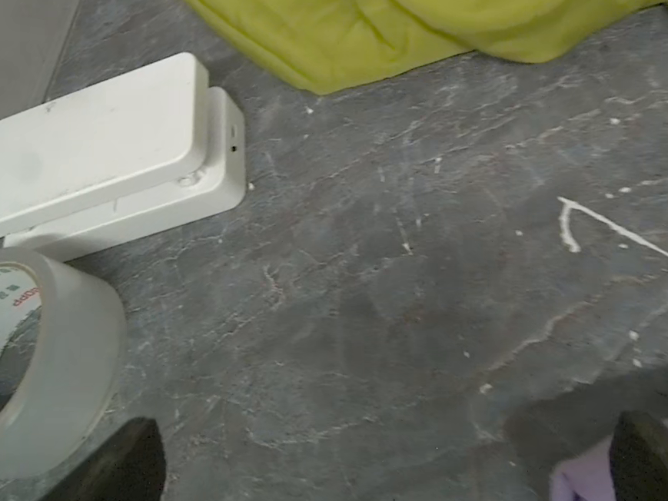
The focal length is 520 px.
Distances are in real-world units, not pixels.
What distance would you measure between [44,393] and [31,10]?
0.386m

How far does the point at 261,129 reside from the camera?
314 mm

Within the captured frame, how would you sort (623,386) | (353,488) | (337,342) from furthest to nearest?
(337,342) → (353,488) → (623,386)

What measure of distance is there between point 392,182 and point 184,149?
0.342ft

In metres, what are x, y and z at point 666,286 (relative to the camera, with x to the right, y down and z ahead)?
(0.137, 0.014, 0.203)

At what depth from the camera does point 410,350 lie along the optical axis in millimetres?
236

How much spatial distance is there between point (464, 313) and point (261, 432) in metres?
0.104

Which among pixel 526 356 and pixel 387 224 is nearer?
pixel 526 356

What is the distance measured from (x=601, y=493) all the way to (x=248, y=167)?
8.91 inches

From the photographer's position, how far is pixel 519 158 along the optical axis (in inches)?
9.64

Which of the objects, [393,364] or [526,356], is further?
[393,364]

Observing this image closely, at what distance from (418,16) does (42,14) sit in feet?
1.403

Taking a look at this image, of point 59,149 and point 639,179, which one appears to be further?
point 59,149

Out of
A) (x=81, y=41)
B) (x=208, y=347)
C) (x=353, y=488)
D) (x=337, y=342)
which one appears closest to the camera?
(x=353, y=488)

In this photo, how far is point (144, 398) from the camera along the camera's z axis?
11.04 inches

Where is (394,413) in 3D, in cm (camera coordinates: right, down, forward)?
(2.7, 6.3, 23.0)

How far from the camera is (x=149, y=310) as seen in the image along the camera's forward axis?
298 mm

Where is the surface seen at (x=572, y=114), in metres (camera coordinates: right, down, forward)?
(0.120, -0.064, 0.242)

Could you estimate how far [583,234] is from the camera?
0.222 metres

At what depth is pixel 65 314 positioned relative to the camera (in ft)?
0.891

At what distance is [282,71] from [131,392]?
0.596ft

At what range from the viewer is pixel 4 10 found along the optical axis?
464mm

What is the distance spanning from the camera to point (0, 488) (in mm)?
295
